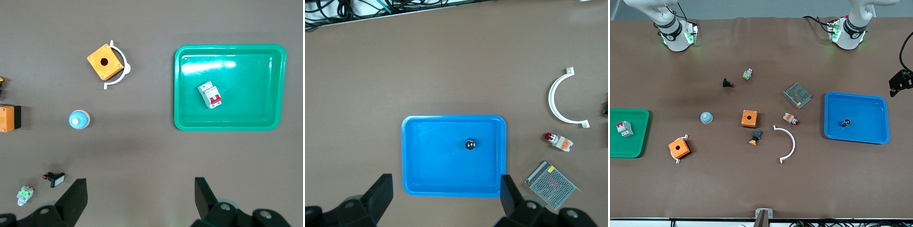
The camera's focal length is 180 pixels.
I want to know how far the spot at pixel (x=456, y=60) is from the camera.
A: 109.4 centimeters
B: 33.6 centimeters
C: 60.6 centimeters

C

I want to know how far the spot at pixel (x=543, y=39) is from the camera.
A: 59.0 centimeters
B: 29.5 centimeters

A

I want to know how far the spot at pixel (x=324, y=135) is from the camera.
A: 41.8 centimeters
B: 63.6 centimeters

B

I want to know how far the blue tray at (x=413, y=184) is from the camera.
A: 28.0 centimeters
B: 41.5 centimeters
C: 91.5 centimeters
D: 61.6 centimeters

D

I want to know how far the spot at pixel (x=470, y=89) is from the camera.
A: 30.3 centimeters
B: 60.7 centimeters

B

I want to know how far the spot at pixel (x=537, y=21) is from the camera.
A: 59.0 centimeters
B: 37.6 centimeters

A

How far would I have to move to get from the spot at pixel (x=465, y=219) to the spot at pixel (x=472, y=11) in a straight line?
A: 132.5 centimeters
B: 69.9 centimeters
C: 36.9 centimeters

B

